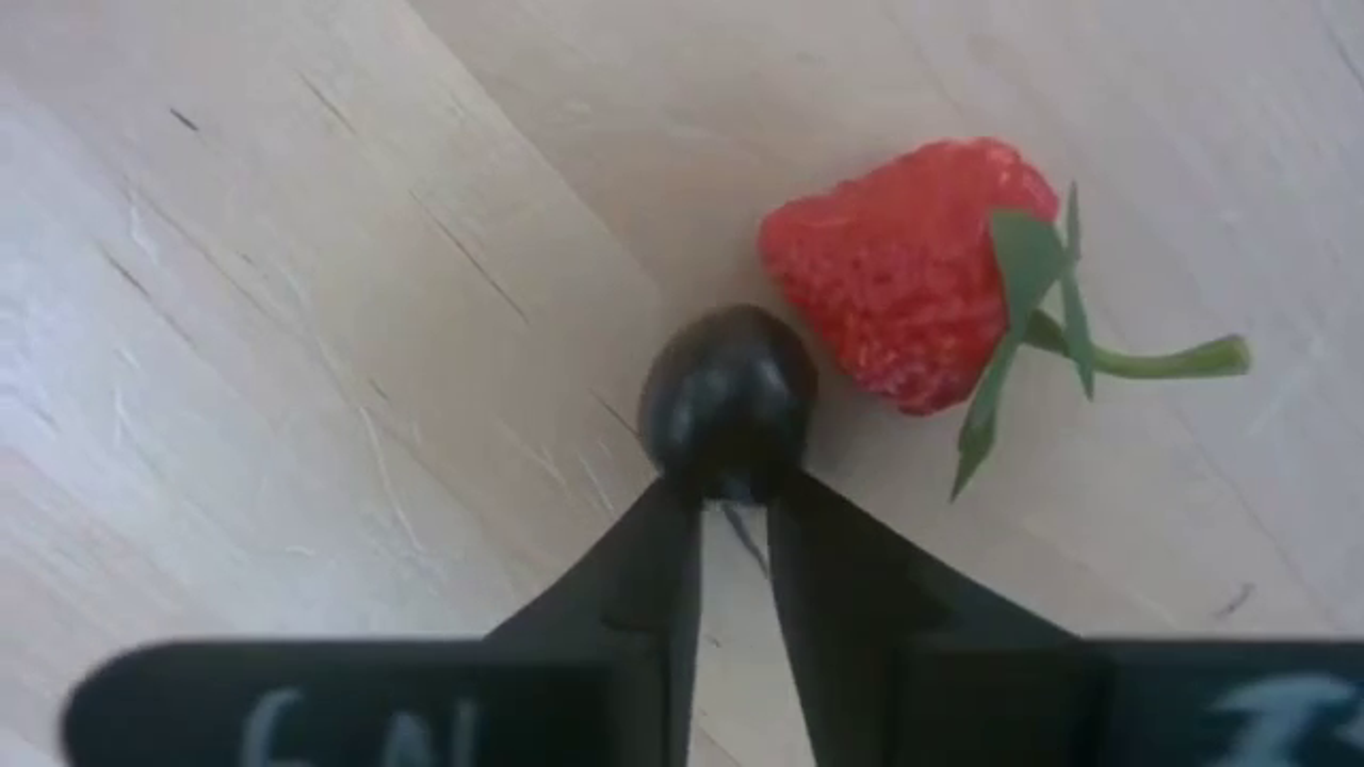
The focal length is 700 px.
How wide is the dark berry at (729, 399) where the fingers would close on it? 2.2cm
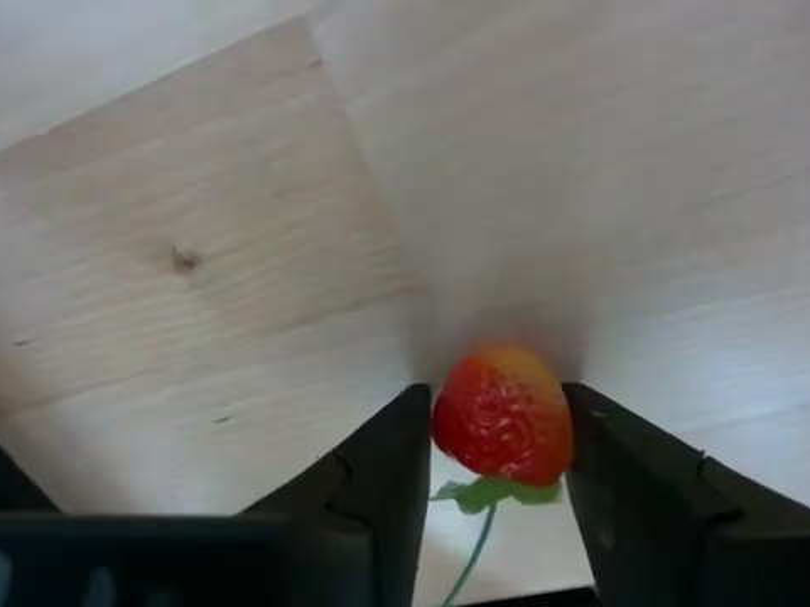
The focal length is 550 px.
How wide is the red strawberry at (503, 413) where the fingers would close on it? 2.4cm
